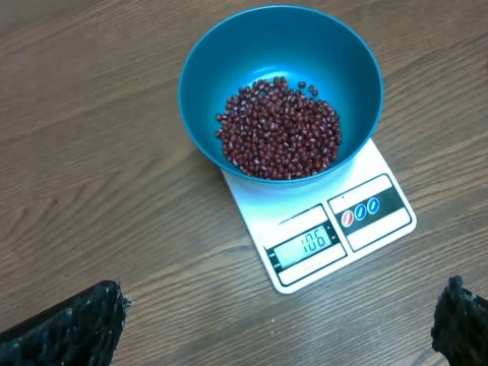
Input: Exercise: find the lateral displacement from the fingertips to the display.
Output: My estimate is 2.6 cm to the right.
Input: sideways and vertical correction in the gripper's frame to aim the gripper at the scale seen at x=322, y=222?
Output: The alignment correction needed for the scale seen at x=322, y=222 in the gripper's own frame is 3.7 cm to the right and 10.1 cm down.
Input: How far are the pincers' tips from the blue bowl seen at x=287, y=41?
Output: 28.6 cm, roughly.
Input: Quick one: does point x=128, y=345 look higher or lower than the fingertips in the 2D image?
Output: In the 2D image, point x=128, y=345 appears lower than the fingertips.
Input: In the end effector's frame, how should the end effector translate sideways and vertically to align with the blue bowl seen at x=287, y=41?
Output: You'd move 0.2 cm to the right and 5.5 cm up.
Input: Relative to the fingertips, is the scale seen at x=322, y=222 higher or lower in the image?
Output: In the image, the scale seen at x=322, y=222 appears higher than the fingertips.
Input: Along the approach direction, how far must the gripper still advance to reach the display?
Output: 18.7 cm along the approach axis.
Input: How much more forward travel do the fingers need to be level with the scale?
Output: Something like 19.9 cm.
